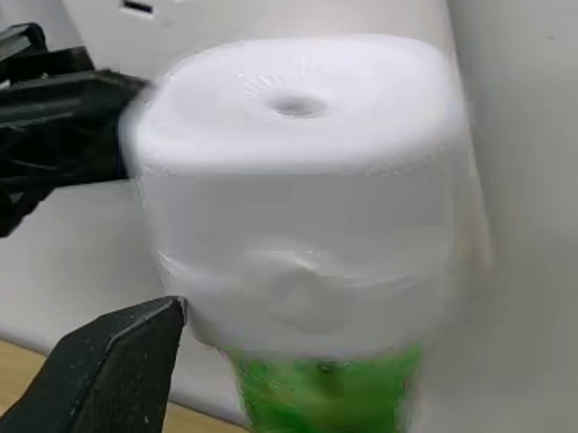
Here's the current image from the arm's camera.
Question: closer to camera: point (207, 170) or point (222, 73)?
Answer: point (207, 170)

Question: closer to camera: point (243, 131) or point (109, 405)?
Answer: point (109, 405)

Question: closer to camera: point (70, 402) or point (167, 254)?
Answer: point (70, 402)

